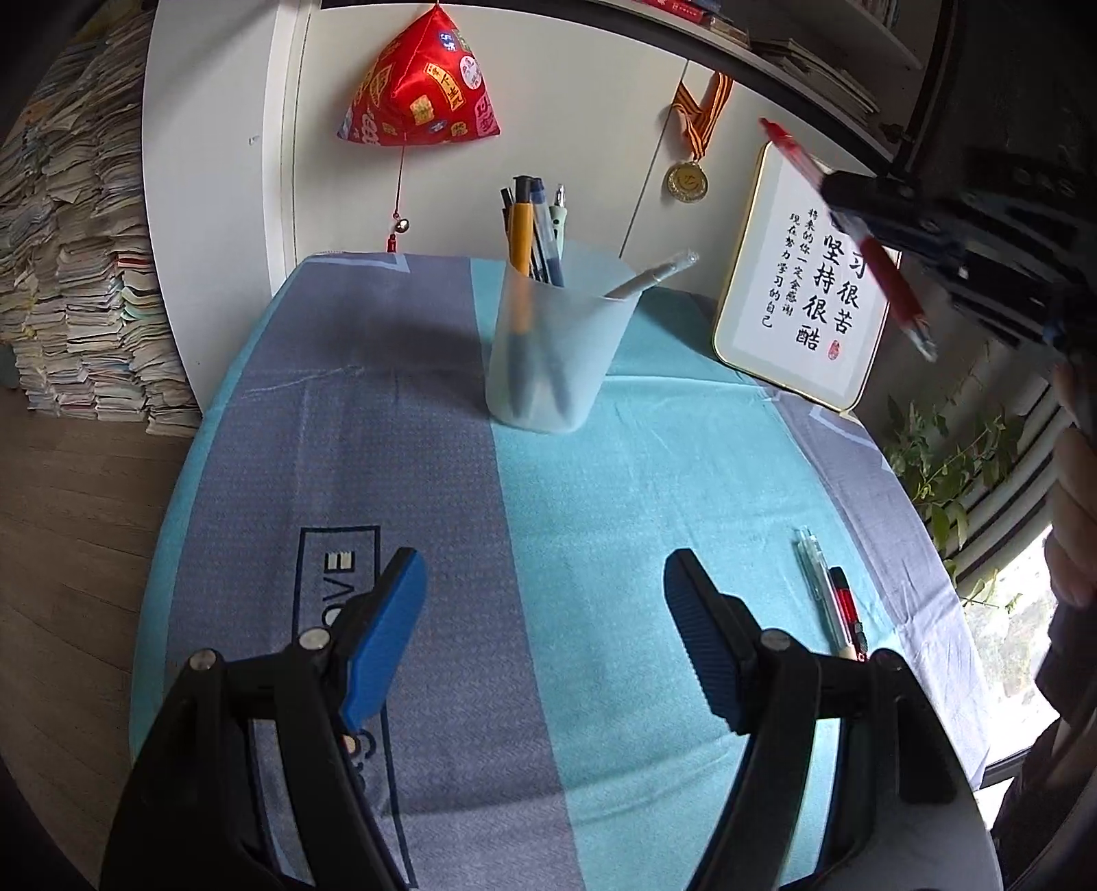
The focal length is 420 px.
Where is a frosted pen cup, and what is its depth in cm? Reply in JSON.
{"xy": [557, 338], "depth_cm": 20.3}
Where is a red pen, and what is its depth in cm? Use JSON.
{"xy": [897, 289], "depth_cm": 10.0}
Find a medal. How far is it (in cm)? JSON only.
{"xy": [687, 181], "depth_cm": 52.1}
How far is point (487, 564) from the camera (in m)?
0.188
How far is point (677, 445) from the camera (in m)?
0.275
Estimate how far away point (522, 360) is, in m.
0.216
